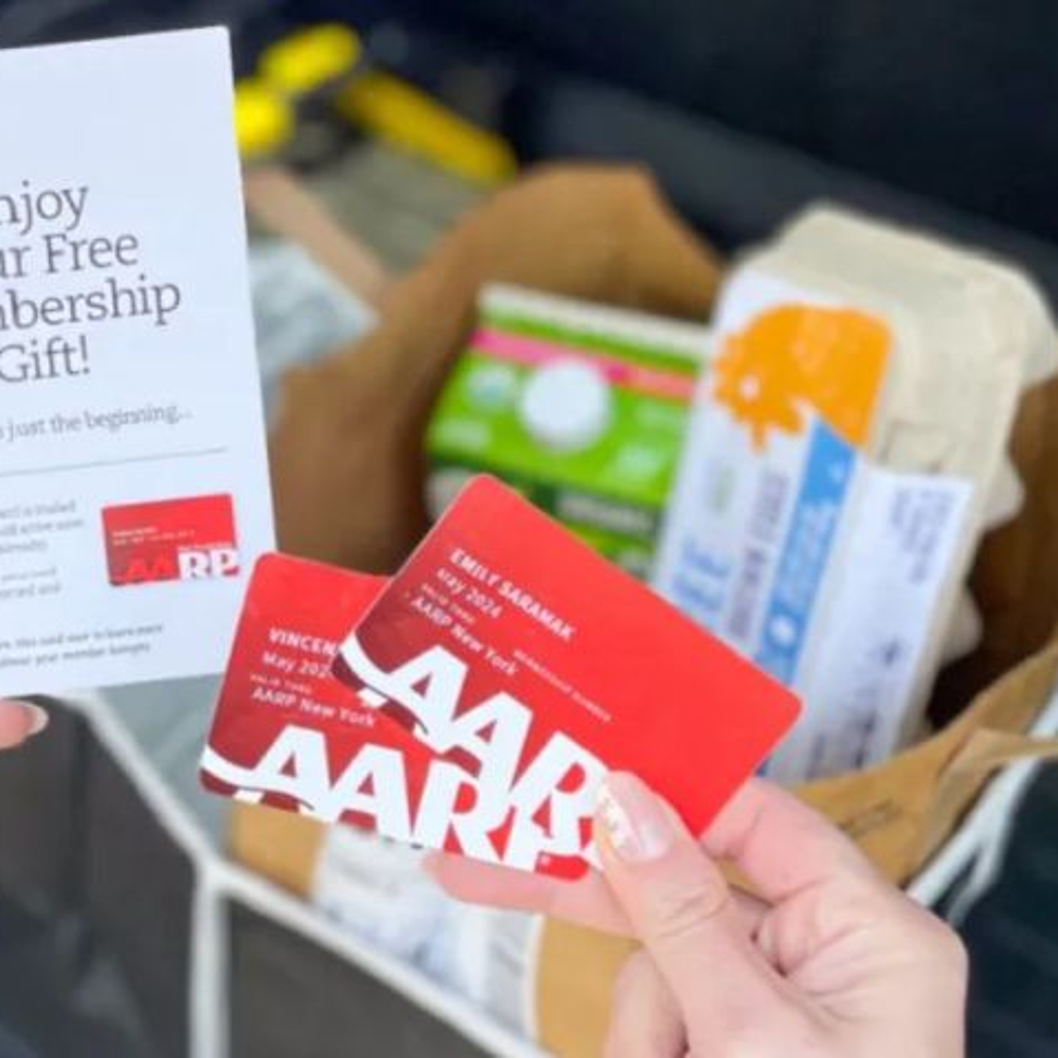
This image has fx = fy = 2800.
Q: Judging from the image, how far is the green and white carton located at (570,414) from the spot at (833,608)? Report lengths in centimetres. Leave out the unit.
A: 12.5
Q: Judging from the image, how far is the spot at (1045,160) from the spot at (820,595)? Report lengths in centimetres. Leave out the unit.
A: 40.3
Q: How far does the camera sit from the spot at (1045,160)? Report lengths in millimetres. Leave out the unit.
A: 1274
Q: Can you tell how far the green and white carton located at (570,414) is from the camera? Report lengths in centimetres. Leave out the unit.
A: 102.0
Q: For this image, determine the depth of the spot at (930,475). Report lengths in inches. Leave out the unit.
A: 36.8
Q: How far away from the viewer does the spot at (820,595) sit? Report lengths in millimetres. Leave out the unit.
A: 961
